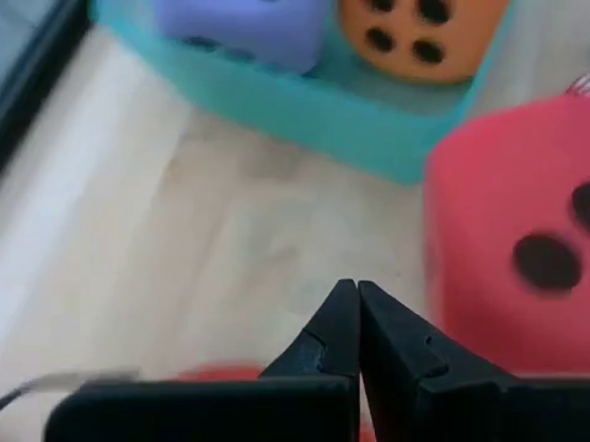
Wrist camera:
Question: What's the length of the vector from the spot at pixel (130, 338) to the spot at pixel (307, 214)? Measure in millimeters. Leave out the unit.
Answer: 108

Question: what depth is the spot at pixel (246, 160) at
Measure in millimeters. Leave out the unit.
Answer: 225

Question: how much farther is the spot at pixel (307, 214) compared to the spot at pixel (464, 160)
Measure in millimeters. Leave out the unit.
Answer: 93

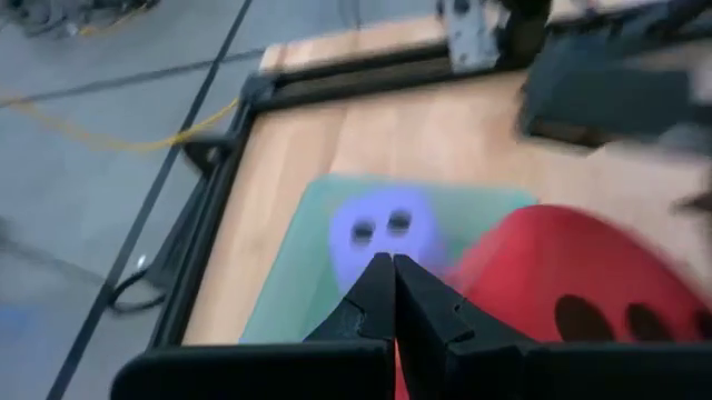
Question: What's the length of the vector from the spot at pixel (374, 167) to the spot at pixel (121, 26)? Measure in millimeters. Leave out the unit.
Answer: 2827

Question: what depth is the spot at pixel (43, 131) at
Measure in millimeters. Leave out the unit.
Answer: 1904

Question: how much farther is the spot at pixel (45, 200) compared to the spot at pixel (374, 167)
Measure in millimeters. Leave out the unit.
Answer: 1271

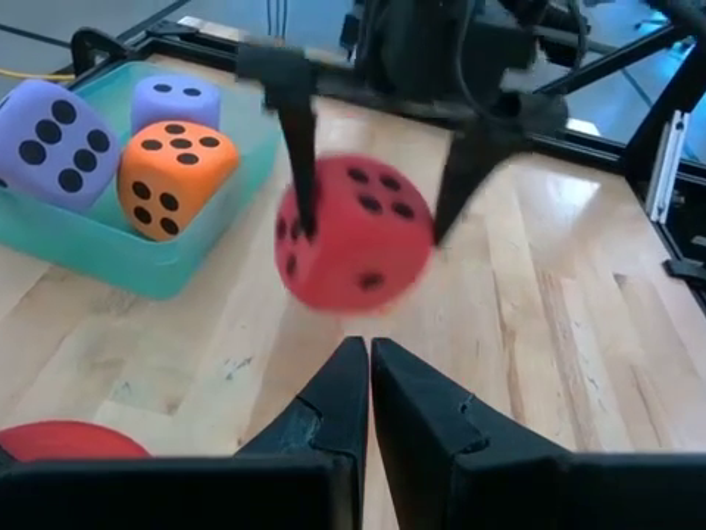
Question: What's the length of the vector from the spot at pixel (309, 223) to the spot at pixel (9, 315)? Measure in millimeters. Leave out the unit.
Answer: 228

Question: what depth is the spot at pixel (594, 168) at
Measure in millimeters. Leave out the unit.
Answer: 716

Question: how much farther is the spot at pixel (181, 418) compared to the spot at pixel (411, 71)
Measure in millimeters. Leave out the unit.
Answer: 70

